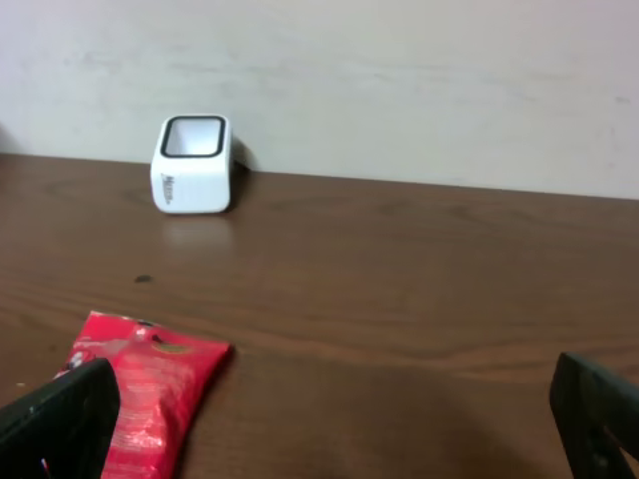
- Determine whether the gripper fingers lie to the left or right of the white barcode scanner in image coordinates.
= right
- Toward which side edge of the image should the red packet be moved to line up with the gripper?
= right
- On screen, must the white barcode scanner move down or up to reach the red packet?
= down
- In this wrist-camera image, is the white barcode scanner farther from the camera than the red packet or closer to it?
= farther
